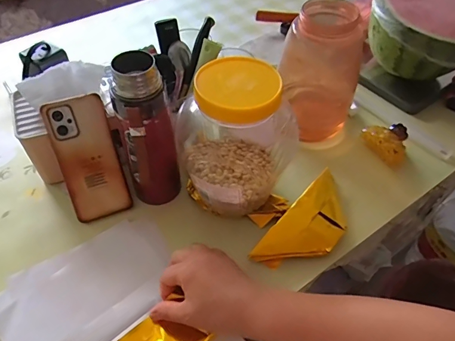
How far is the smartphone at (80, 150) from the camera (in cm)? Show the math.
Opposite edges: (68, 98), (108, 215)
Actual size parallel to the image plane ≈ 16.5 cm
Apparent size = √((108 - 68)² + (215 - 98)²) = 124 px
Focal length ≈ 380 px
Depth = focal length · actual size / apparent size = 380 · 16.5 / 124 = 50.6 cm
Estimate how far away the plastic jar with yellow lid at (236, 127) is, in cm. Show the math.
Opposite edges: (236, 56), (236, 217)
Actual size parallel to the image plane ≈ 20.6 cm
Apparent size = 217 - 56 = 161 px
Depth = focal length · actual size / apparent size = 380 · 20.6 / 161 = 48.6 cm
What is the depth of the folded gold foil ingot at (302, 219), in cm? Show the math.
Opposite edges: (330, 171), (250, 259)
Actual size parallel to the image plane ≈ 15.9 cm
Apparent size = √((330 - 250)² + (259 - 171)²) = 119 px
Depth = focal length · actual size / apparent size = 380 · 15.9 / 119 = 50.8 cm
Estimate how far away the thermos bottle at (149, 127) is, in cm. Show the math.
Opposite edges: (127, 51), (160, 204)
Actual size parallel to the image plane ≈ 19.5 cm
Apparent size = √((160 - 127)² + (204 - 51)²) = 157 px
Depth = focal length · actual size / apparent size = 380 · 19.5 / 157 = 47.2 cm
